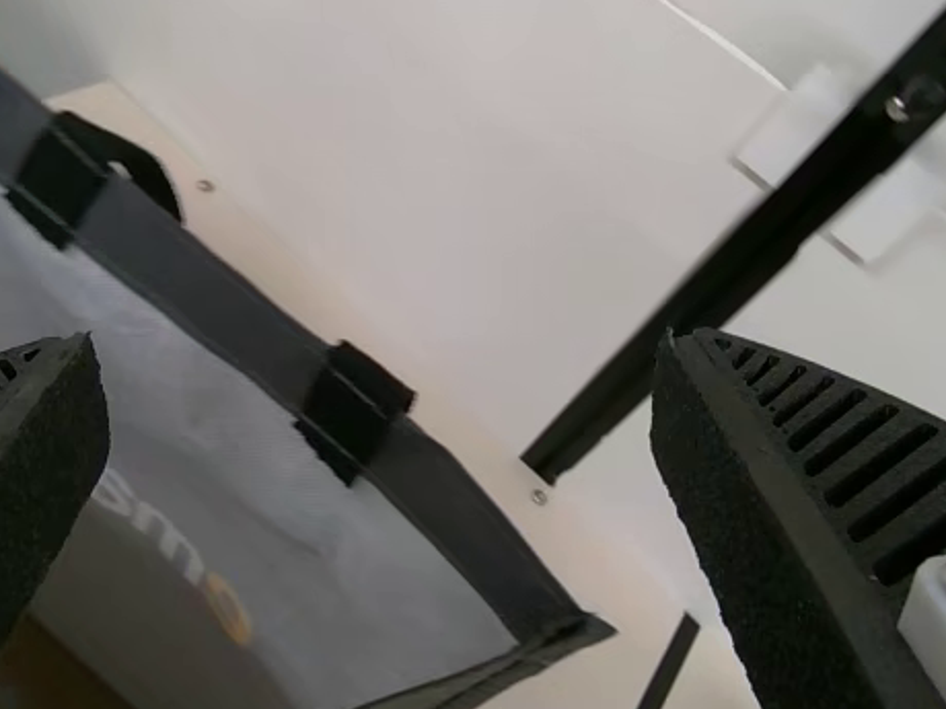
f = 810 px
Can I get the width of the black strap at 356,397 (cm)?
around 2.5 cm
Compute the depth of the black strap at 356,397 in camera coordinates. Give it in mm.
around 224 mm
